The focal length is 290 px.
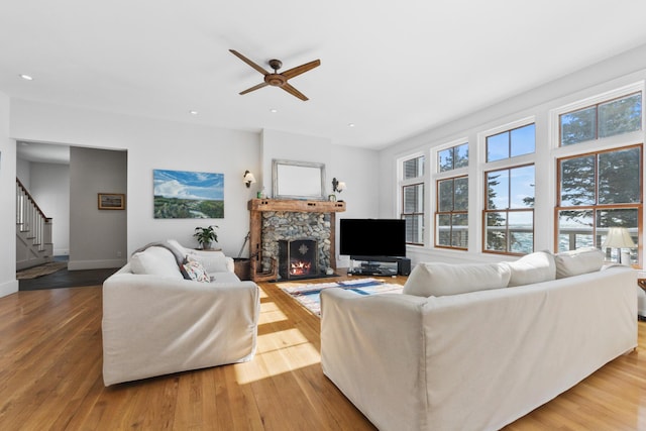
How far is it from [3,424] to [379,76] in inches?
168

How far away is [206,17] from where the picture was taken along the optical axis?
2584mm

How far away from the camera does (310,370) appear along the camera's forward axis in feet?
6.98

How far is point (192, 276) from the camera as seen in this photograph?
8.94 feet

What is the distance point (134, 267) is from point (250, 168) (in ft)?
13.1

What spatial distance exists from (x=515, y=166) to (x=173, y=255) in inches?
189

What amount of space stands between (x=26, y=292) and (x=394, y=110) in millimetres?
6266

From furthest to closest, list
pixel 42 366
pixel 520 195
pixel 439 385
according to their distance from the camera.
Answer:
pixel 520 195 → pixel 42 366 → pixel 439 385

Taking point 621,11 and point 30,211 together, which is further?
point 30,211

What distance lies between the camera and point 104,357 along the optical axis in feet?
6.04

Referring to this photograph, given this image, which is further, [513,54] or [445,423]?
[513,54]

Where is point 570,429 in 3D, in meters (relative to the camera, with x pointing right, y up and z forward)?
(1.29, -1.12, 1.52)

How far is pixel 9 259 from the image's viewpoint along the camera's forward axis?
432 cm

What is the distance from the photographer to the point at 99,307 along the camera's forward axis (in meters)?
3.62

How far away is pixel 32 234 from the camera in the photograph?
6.64 meters

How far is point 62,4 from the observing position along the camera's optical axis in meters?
2.45

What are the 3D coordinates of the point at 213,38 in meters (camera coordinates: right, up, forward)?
(-1.08, 1.74, 2.88)

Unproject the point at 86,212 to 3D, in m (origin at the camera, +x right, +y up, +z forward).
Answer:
(-5.21, 0.07, 6.42)

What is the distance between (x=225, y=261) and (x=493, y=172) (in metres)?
4.42

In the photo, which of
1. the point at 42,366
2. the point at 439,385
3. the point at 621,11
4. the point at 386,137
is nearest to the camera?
the point at 439,385

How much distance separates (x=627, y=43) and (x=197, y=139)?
604 cm

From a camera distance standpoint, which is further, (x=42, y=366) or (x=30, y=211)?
(x=30, y=211)

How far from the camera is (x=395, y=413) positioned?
1339 mm
